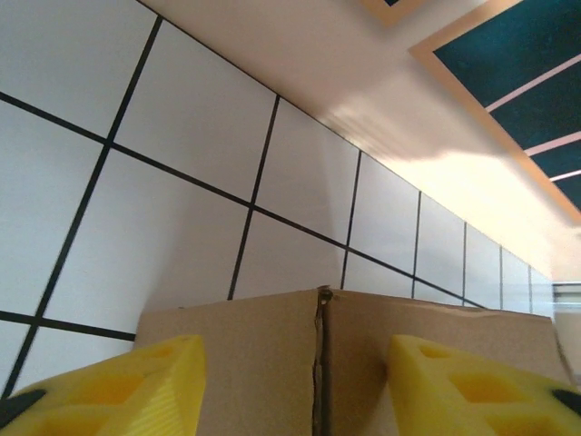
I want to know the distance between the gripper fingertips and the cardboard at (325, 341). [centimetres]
0.9 cm
